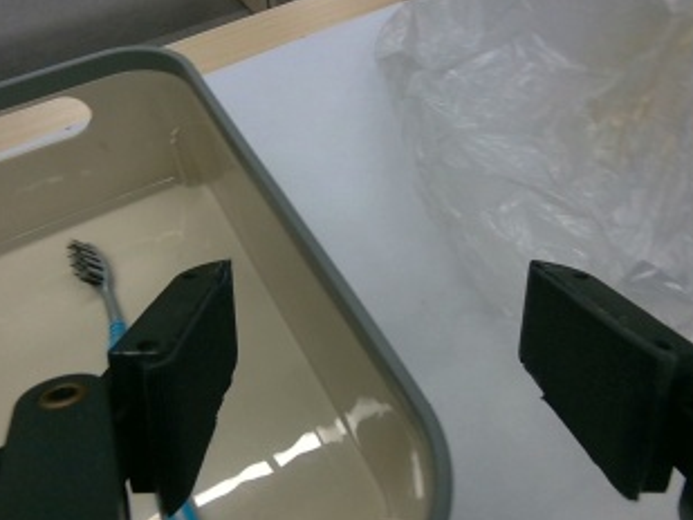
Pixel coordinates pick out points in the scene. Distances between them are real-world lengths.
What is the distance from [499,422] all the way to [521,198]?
10.3 cm

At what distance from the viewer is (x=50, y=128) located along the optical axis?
38.2cm

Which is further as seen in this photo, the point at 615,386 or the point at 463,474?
the point at 463,474

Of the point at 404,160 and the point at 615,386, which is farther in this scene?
the point at 404,160

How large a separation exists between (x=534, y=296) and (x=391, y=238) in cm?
19.1

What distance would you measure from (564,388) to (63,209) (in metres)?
0.292

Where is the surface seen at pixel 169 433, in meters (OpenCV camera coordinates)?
(-0.026, 0.025, 0.069)

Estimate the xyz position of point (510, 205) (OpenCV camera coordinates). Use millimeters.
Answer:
(72, -24, 215)

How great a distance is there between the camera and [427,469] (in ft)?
0.430

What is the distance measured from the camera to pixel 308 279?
0.182 meters

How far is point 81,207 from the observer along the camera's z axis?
29.1 cm

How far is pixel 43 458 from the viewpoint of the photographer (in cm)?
5.5

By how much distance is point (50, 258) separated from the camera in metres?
0.275

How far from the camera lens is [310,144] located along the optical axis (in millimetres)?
334

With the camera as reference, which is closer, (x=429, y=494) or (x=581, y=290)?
(x=581, y=290)

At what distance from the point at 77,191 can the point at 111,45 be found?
5.442 ft

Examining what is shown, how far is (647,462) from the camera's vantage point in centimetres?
7.2
